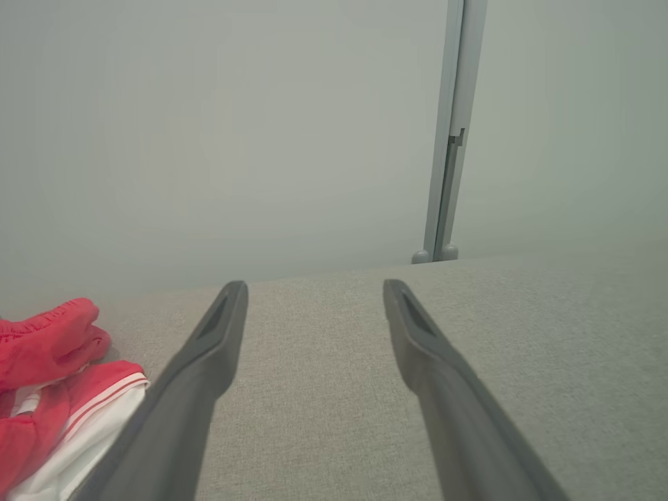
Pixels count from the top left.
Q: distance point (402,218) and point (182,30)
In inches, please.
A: 20.9 inches
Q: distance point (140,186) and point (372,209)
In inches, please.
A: 18.0 inches
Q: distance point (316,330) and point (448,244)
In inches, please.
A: 22.2 inches
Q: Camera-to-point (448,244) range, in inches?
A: 32.5 inches
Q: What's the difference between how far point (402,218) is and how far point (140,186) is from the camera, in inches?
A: 5.3 inches
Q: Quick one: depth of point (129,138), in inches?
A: 23.2 inches
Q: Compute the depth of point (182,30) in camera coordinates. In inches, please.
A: 21.4 inches
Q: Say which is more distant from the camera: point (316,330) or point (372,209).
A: point (372,209)
